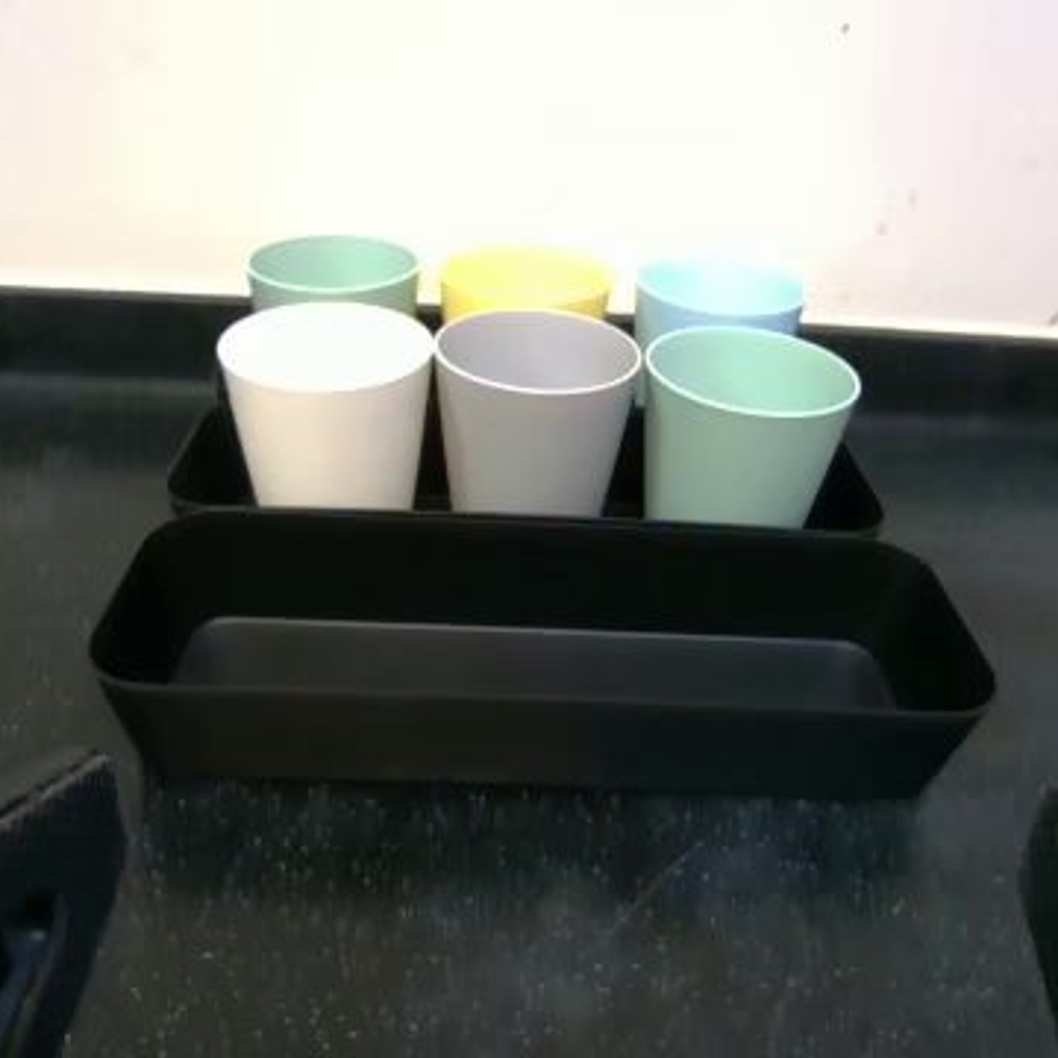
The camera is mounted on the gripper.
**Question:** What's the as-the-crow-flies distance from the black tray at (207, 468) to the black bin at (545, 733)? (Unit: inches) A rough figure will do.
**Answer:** 8

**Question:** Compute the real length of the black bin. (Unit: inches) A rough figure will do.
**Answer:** 10

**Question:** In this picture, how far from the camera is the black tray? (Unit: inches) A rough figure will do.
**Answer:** 15

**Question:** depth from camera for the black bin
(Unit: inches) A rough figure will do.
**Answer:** 10

